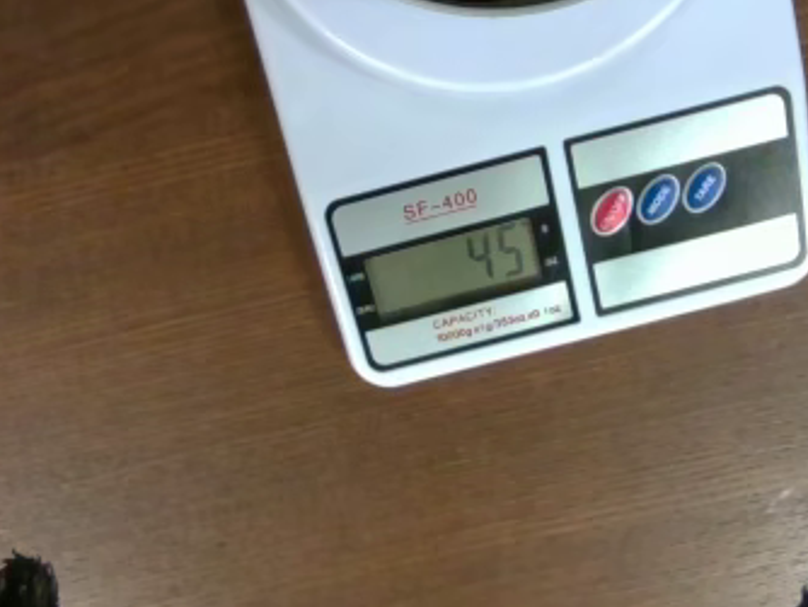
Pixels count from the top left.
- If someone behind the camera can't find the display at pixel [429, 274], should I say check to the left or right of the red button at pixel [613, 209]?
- left
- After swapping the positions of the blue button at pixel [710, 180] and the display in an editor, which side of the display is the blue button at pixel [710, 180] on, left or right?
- left
